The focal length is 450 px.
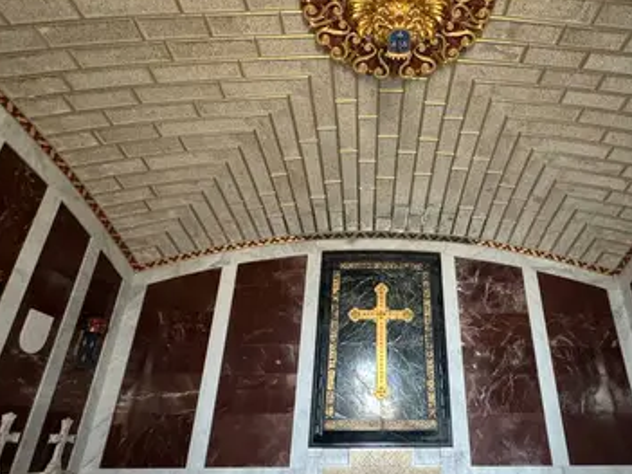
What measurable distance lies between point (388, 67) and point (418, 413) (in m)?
4.11

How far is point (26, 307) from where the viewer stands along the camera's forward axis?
4.83m

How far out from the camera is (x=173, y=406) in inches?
235

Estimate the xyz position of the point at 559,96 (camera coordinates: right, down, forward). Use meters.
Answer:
(2.27, -1.31, 3.85)

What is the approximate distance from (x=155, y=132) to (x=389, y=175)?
98.7 inches

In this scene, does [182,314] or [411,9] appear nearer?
[411,9]

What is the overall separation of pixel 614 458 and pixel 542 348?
1.50m

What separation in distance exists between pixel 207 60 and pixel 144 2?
62 centimetres

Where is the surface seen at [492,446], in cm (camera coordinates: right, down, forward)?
(219, 255, 535)

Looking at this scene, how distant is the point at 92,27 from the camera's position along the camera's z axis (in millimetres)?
3723

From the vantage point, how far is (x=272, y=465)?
5.52 meters

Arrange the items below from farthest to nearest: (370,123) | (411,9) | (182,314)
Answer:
1. (182,314)
2. (370,123)
3. (411,9)

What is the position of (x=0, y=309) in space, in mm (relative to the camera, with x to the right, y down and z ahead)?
(-2706, 618, 4512)

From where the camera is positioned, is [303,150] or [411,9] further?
[303,150]

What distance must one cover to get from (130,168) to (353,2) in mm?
3042

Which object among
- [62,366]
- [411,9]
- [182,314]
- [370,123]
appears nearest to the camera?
[411,9]

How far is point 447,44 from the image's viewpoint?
3576mm

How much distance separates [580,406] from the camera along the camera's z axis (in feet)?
17.8

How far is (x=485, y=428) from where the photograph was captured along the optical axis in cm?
543

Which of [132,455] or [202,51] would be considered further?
[132,455]

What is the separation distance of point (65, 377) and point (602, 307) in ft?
22.2

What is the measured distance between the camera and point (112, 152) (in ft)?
16.3

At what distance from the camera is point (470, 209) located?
5.65 meters
